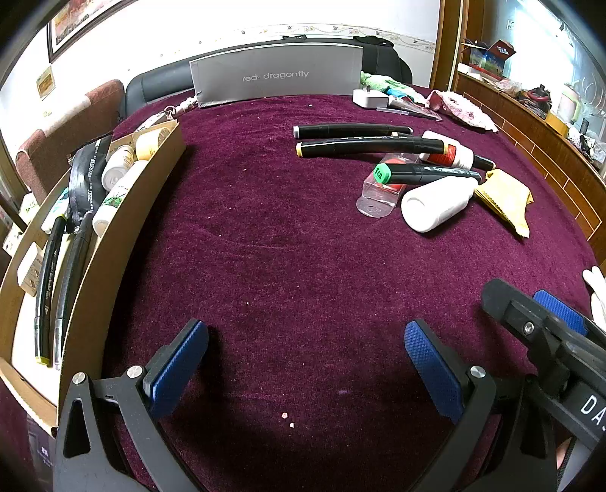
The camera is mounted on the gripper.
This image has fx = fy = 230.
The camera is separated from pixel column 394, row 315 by 12 centimetres.
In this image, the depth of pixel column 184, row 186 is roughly 19 centimetres.
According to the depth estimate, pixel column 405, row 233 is 15 centimetres from the camera.
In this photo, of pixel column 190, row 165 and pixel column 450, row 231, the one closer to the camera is pixel column 450, row 231.
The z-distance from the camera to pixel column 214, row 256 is 14 centimetres.
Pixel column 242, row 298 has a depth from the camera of 12 centimetres.
